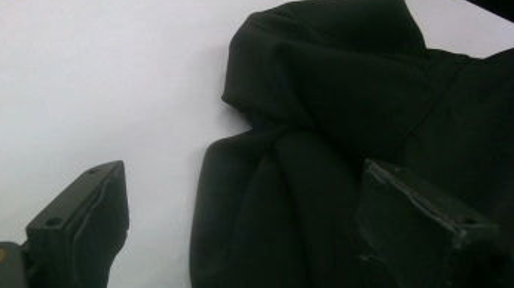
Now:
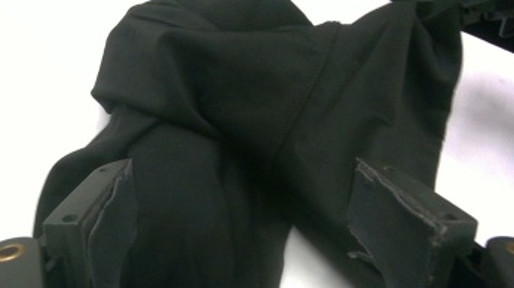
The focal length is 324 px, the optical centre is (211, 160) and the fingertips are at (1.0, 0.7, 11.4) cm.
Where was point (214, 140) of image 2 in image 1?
[335, 148]
